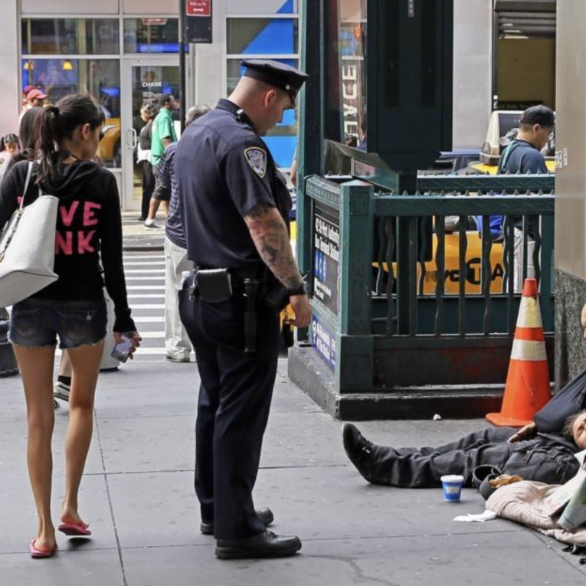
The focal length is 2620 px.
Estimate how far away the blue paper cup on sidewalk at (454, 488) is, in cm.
1128.9
